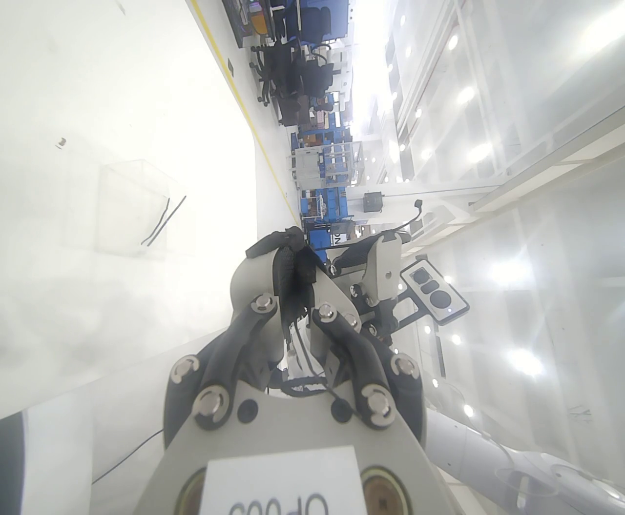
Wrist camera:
Query: Tell me the distance from the viewpoint to the point at (x=278, y=190). (in m)
Result: The camera is separated from the point at (x=278, y=190) by 3.86 m.
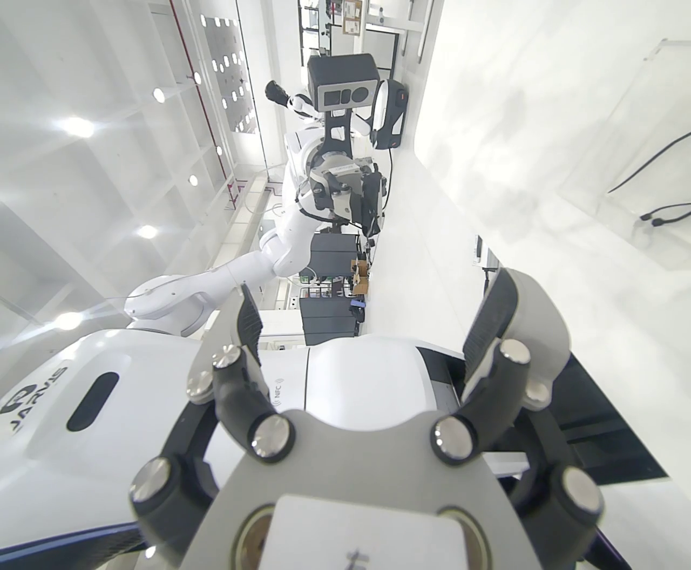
Query: Tell me the distance from the viewpoint to the point at (x=196, y=91). (in m)
Result: The camera is separated from the point at (x=196, y=91) by 5.46 m.
